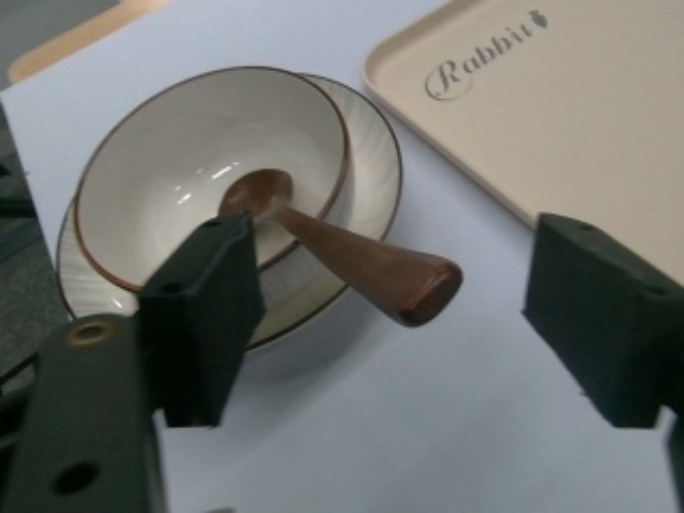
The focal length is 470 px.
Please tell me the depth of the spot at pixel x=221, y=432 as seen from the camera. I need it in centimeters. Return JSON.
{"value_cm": 20.4}
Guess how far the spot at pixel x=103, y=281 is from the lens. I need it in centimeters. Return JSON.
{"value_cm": 21.8}
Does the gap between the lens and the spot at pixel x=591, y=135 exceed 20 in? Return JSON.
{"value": false}
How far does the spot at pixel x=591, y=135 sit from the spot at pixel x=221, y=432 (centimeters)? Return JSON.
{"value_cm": 23.6}
